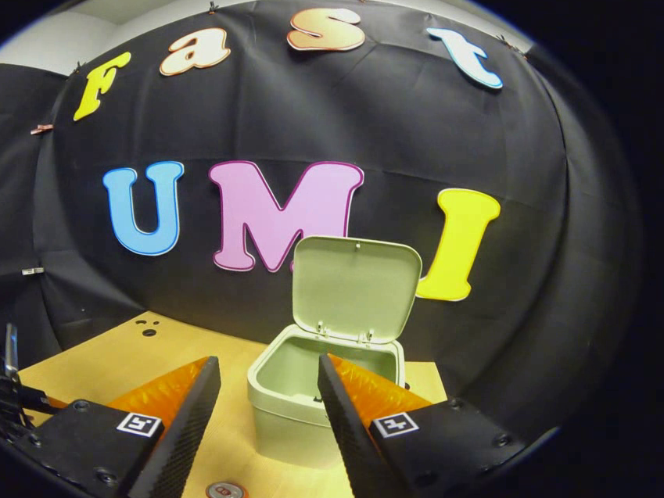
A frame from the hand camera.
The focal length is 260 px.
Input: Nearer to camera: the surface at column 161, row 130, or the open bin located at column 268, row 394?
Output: the open bin located at column 268, row 394
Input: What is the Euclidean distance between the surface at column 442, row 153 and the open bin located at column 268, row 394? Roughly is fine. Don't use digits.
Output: fifty-five centimetres
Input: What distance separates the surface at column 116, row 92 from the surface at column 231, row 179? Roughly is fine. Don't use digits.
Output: fifty-five centimetres
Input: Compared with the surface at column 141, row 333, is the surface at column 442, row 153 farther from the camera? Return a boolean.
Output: false
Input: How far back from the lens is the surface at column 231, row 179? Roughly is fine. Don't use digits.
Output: fifty-two centimetres
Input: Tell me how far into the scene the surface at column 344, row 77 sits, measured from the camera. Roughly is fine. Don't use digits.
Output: forty-three centimetres
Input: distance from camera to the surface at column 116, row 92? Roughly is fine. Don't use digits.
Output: forty centimetres
